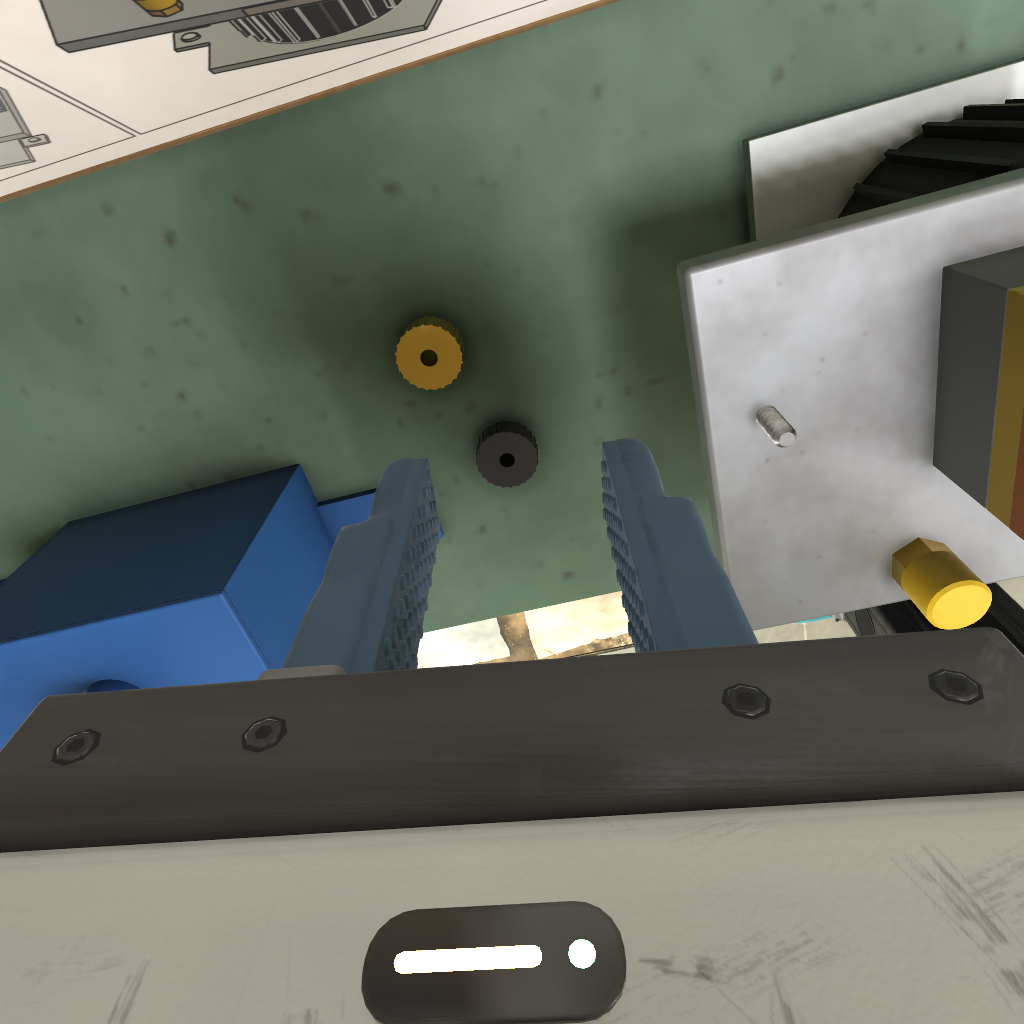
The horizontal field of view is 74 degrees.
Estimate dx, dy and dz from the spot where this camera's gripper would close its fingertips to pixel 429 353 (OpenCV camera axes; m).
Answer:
(-0.035, -0.057, 0.109)

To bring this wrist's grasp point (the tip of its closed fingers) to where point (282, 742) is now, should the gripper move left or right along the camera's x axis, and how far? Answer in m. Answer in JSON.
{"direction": "left", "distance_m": 0.025}

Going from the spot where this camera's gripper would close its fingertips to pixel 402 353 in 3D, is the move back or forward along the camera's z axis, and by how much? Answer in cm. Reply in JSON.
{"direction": "forward", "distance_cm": 9.4}

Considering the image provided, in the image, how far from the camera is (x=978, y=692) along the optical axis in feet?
0.220

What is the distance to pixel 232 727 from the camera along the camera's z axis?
7.3 centimetres

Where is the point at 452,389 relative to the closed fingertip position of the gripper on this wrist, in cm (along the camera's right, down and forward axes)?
(-2.7, -4.6, 12.8)

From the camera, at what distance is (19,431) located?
0.301 metres

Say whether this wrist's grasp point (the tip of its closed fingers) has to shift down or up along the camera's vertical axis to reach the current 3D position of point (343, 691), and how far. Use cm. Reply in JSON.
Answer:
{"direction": "down", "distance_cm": 2.7}

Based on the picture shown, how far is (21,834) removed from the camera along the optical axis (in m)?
0.064

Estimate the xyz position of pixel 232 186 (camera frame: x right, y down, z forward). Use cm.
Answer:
(-10.4, -12.1, 25.2)

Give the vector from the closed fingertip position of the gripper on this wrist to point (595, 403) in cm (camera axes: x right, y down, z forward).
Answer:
(3.5, -4.1, 13.2)

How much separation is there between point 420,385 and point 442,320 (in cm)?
2.6

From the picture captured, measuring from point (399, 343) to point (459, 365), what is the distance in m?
0.024

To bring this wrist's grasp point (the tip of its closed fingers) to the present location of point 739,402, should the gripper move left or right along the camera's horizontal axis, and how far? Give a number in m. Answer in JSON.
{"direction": "right", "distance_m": 0.062}

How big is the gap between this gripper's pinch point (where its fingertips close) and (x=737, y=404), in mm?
71

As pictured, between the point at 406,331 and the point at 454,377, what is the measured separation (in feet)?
0.081

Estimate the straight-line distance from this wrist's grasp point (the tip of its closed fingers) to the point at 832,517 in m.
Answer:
0.107

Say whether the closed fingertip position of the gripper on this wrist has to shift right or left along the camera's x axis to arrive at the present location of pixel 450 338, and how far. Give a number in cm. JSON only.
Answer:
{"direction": "left", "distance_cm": 2.5}

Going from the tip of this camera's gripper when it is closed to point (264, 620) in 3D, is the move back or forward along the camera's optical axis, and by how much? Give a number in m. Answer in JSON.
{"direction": "forward", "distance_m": 0.084}

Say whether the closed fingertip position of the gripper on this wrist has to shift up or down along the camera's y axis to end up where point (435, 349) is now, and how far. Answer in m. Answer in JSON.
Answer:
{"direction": "up", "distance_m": 0.055}
